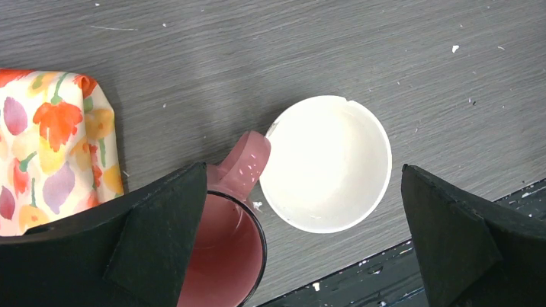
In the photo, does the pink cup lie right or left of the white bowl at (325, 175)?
left
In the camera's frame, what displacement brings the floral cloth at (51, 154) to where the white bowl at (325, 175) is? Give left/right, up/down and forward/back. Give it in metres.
0.201 right, 0.027 down and 0.090 forward
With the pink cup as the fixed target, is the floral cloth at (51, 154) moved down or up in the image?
down
